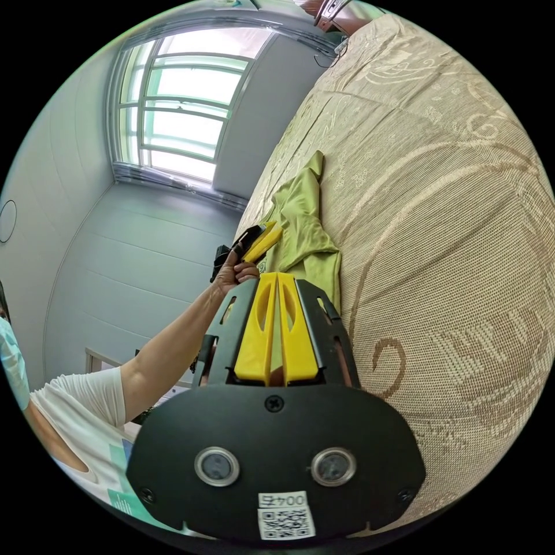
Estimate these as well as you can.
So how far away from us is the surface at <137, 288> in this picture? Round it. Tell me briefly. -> About 1.7 m.
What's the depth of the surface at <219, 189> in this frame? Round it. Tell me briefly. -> I'd estimate 2.4 m.
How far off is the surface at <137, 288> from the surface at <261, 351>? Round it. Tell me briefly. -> 2.5 m
